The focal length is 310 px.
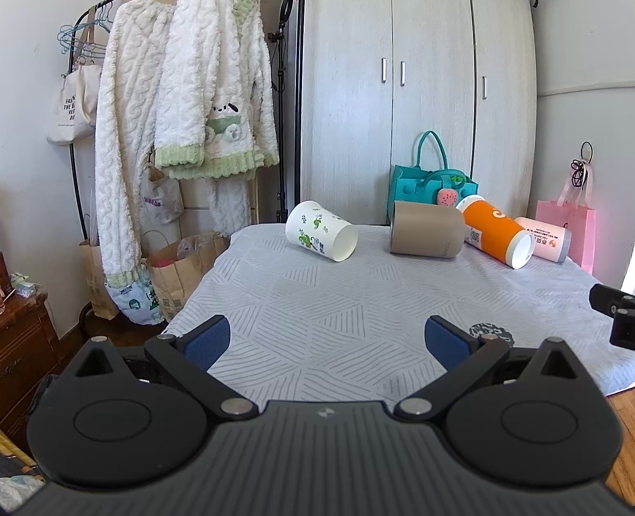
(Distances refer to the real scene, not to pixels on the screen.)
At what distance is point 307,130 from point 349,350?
0.95 metres

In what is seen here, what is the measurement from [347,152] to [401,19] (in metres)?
0.59

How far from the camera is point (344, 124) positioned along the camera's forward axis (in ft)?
3.34

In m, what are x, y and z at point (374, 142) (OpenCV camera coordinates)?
(0.206, -0.422, 1.045)

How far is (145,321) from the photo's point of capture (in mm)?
1072

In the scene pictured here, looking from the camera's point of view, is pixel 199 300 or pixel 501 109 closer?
pixel 199 300

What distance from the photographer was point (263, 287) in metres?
0.33

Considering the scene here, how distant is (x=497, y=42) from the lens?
863mm

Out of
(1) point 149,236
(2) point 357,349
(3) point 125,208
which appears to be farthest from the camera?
(1) point 149,236

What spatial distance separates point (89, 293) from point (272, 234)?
121.5 cm

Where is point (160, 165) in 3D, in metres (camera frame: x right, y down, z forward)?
(-0.367, -0.211, 0.622)

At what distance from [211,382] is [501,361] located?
0.08 m

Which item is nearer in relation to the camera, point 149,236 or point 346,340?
point 346,340

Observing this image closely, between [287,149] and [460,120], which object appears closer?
[460,120]

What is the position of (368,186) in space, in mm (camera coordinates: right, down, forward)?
(190, -266, 1110)

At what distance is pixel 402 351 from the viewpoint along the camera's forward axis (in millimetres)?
237

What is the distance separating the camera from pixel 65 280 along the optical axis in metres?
0.99

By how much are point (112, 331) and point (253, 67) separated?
1182 mm

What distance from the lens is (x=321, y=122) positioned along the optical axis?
1015mm

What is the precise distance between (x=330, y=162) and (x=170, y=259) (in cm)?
69.9

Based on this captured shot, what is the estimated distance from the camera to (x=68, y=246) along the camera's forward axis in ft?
3.28

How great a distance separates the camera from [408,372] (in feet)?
0.70

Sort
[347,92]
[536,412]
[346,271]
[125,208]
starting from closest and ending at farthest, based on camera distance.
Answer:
[536,412] → [346,271] → [125,208] → [347,92]
